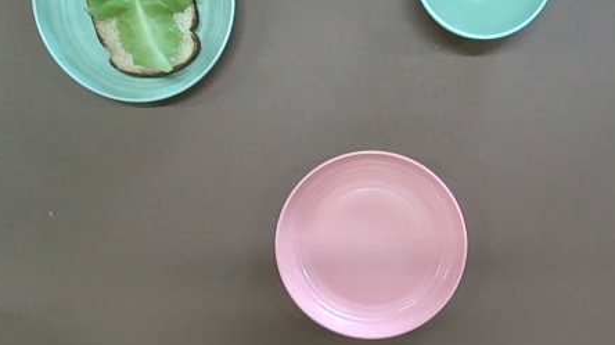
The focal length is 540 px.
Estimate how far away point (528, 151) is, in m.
0.568
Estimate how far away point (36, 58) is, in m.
0.554
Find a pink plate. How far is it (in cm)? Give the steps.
Location: (370, 229)
Edges: (276, 245), (466, 245)
Apparent size = 466 − 276 = 190 px
True size ≈ 19.8 cm
Depth = focal length × true size ÷ apparent size = 540 × 19.8 ÷ 190 = 56.3 cm
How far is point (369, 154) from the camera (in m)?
0.551
